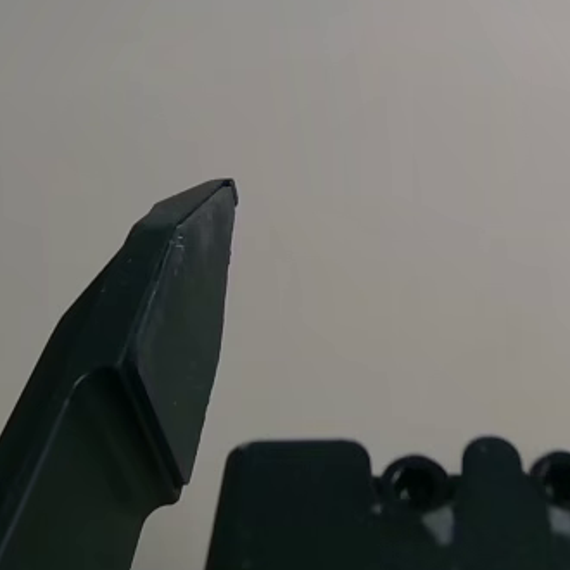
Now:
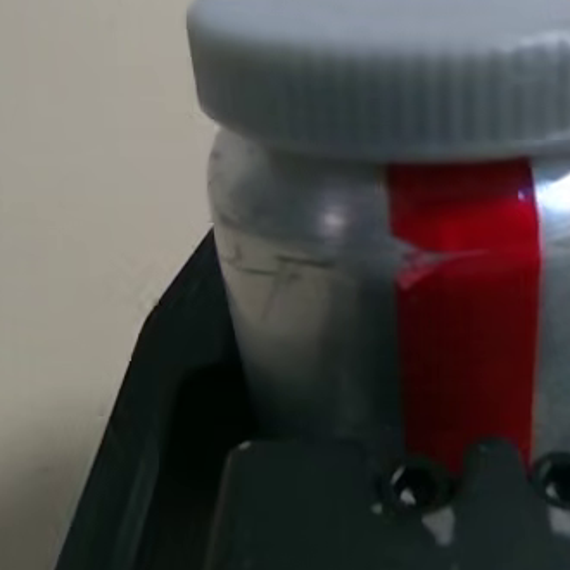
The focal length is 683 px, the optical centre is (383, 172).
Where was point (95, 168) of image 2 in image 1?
[434, 228]
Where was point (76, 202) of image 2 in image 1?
[432, 257]
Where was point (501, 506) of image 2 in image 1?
on the gripper
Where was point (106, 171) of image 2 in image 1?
[442, 232]
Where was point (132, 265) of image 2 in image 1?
[494, 316]
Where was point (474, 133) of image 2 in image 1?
out of view
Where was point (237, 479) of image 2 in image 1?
on the gripper
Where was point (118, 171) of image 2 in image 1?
[451, 234]
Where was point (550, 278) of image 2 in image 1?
out of view
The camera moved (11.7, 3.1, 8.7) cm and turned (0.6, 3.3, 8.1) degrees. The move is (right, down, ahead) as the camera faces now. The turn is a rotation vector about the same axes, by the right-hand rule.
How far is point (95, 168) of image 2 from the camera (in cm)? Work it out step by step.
Match in image 1: (434, 228)
Lens distortion: small
Corrected for the turn = (434, 228) rotated by (-0.6, -3.3, -8.1) degrees = (403, 230)
Parallax in x = 403 - 95 = 308 px
Pixels from centre = 403 - 383 = 20 px
Depth = (focal length * move right - pixels from centre * move ahead) / parallax = (683 * 11.7 - 20 * 8.7) / 308 = (7991.1 - 174) / 308 = 7817.1 / 308 = 25.4 cm
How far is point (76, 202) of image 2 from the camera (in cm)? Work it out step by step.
Match in image 1: (432, 257)
Lens distortion: small
Corrected for the turn = (432, 257) rotated by (-0.6, -3.3, -8.1) degrees = (405, 259)
Parallax in x = 405 - 76 = 329 px
Pixels from centre = 405 - 383 = 22 px
Depth = (focal length * move right - pixels from centre * move ahead) / parallax = (683 * 11.7 - 22 * 8.7) / 329 = (7991.1 - 191.4) / 329 = 7799.7 / 329 = 23.7 cm
